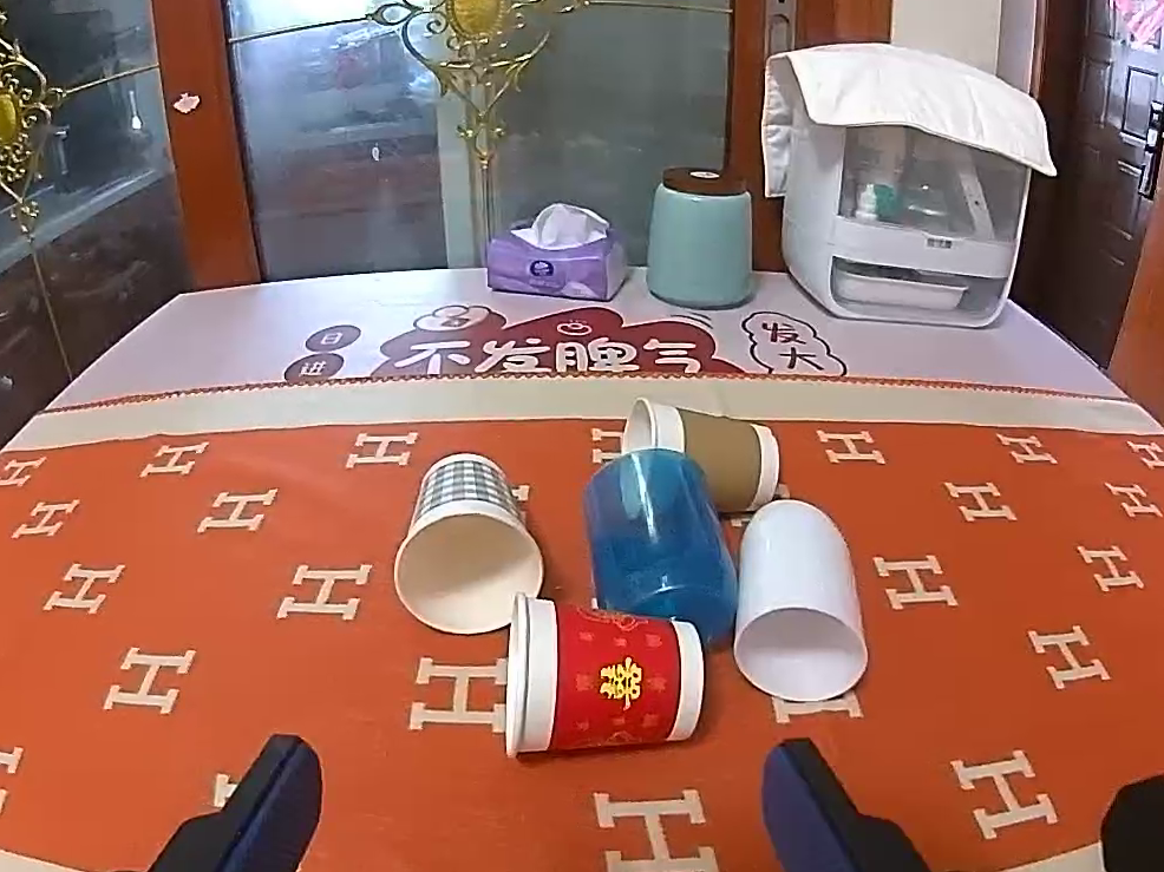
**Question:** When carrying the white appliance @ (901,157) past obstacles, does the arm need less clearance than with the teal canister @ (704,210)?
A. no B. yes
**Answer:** A.

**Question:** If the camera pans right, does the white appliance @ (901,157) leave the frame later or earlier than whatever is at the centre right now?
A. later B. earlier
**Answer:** A.

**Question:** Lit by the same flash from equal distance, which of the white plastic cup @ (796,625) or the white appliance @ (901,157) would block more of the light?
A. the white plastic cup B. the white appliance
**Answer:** B.

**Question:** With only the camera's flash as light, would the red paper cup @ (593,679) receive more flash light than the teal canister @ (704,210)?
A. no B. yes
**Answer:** B.

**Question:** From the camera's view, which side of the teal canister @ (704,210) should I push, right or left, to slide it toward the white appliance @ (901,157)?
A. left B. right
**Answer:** A.

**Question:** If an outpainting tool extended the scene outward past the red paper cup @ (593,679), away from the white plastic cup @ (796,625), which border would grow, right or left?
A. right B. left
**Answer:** B.

